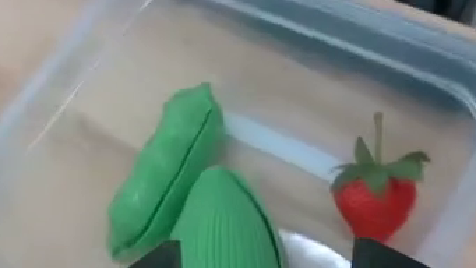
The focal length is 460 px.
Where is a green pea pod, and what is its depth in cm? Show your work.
Pixel: (165, 166)
Endpoints: (119, 261), (211, 91)
Span in pixels = sqrt((211 - 119)**2 + (261 - 91)**2) = 193 px
True span ~ 9.0 cm
Depth = focal length * true span / span in pixels = 460 * 9.0 / 193 = 21.5 cm
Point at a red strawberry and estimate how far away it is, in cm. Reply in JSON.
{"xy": [374, 198], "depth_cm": 17.2}
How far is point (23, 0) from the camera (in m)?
0.314
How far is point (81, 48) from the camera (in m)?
0.193
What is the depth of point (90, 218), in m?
0.237
